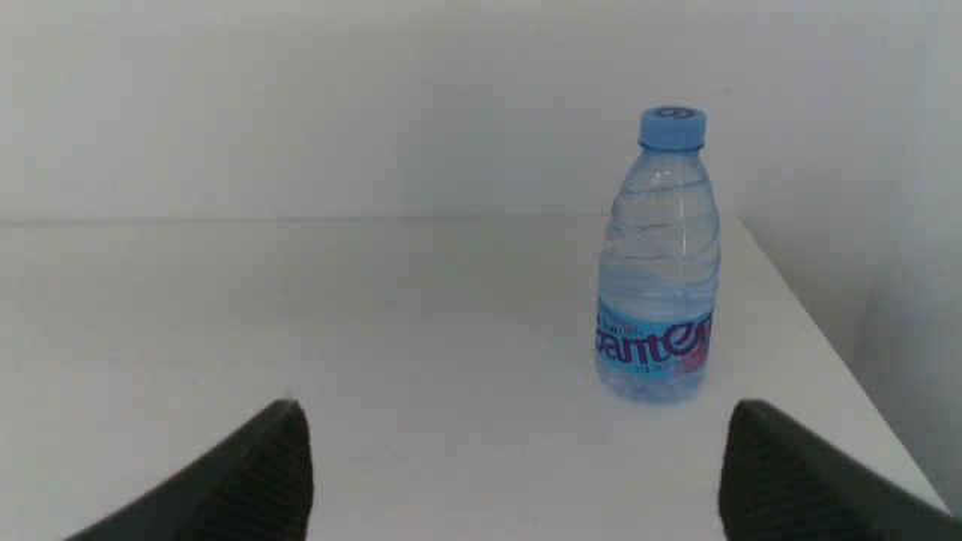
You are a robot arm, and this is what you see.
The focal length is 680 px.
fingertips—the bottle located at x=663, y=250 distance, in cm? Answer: Around 26.2 centimeters to the bottle located at x=663, y=250.
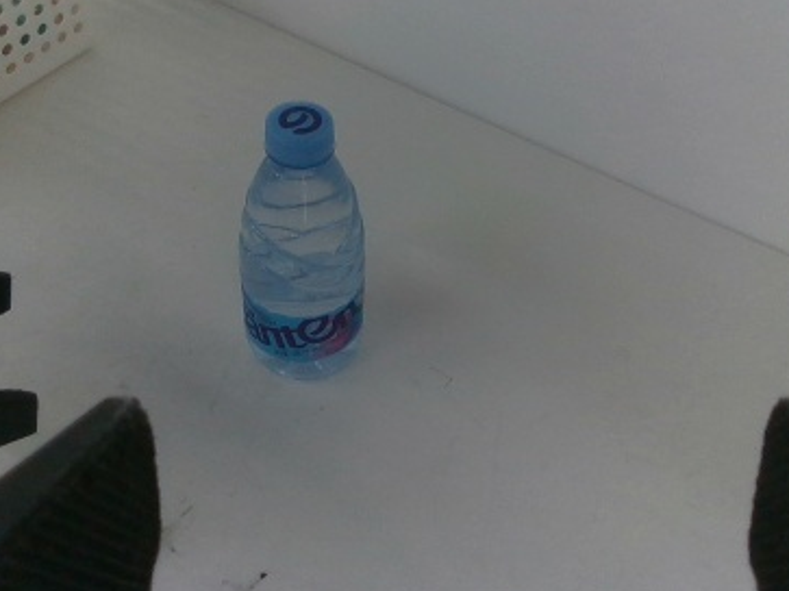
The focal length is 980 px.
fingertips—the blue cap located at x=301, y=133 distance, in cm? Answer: Around 33.2 centimeters to the blue cap located at x=301, y=133.
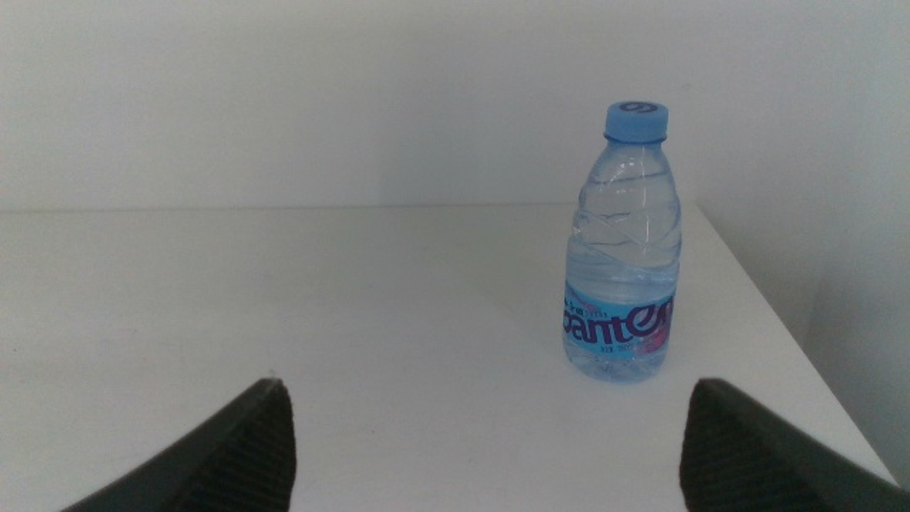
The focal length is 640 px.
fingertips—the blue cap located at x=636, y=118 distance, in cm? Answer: Around 25.9 centimeters to the blue cap located at x=636, y=118.
